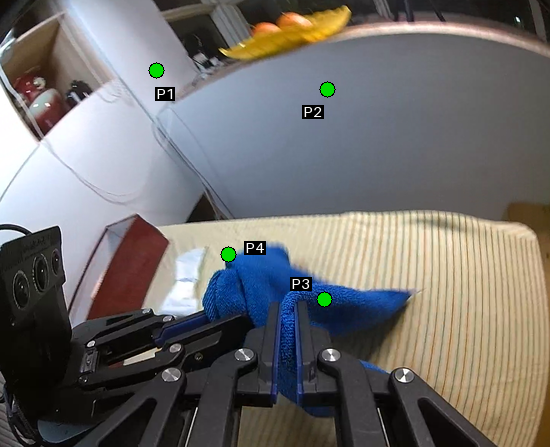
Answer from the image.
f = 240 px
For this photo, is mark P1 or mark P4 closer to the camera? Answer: Comparing mark P1 with mark P4, the nearer to the camera is mark P4.
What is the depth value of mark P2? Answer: The camera sees mark P2 at a depth of 413 mm.
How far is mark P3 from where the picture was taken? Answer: From where the picture was taken, mark P3 is about 126 mm away.
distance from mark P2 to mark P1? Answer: As the crow flies, mark P2 to mark P1 is 580 mm.
